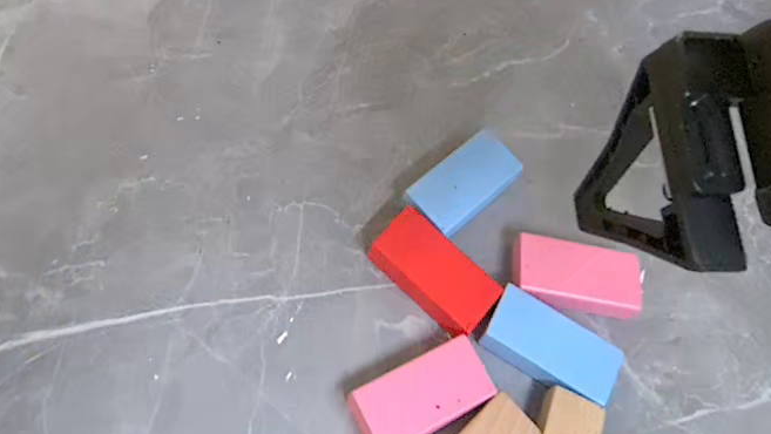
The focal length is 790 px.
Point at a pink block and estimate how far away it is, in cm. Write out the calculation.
Pixel: (418, 398)
Edges: (361, 429), (482, 365)
Apparent size = √((482 - 361)² + (429 - 365)²) = 137 px
True size ≈ 6.2 cm
Depth = focal length · true size / apparent size = 790 · 6.2 / 137 = 35.8 cm
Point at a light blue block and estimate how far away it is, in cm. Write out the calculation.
Pixel: (535, 339)
Edges: (493, 313), (615, 383)
Apparent size = √((615 - 493)² + (383 - 313)²) = 141 px
True size ≈ 6.2 cm
Depth = focal length · true size / apparent size = 790 · 6.2 / 141 = 34.7 cm
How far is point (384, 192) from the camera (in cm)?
40.7
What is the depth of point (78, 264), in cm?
37.2
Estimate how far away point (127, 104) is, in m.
0.418
